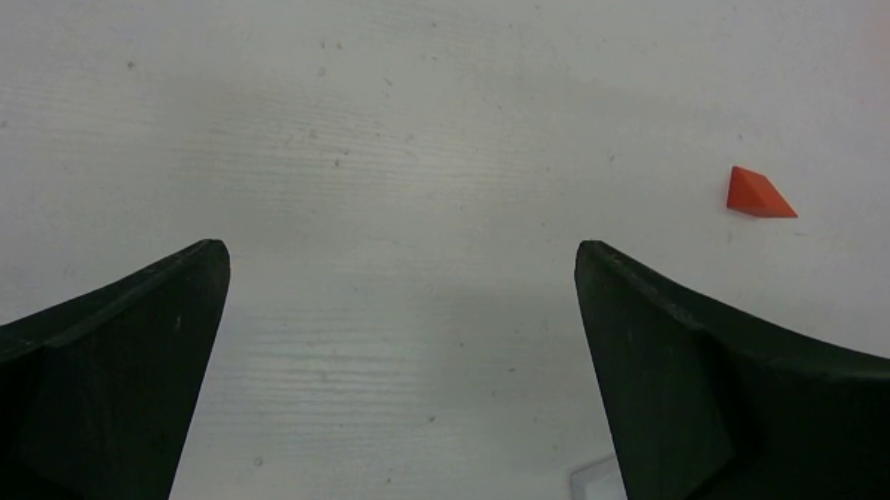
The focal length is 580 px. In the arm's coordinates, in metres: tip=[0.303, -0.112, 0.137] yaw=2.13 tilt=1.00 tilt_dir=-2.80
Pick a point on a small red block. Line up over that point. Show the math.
Small red block: pixel (752, 195)
Going straight down, the gripper lands at: (316, 269)
Error right in the picture ~ 0.269 m
Error up in the picture ~ 0.044 m
Picture right, in the arm's axes = (cos(yaw), sin(yaw)) = (cos(2.13), sin(2.13)) = (-0.531, 0.848)
Picture up, in the arm's axes = (-sin(yaw), cos(yaw)) = (-0.848, -0.531)
Move = error right * picture right + error up * picture up = 0.269 * (-0.531, 0.848) + 0.044 * (-0.848, -0.531) = (-0.180, 0.205) m
Goal = tip + move = (0.303, -0.112) + (-0.180, 0.205) = (0.123, 0.093) m
Distance to move = sqrt((-0.180)**2 + 0.205**2) = 0.273 m
Lined up before the move (within 0.02 m)? 0.273 >= 0.02, so no
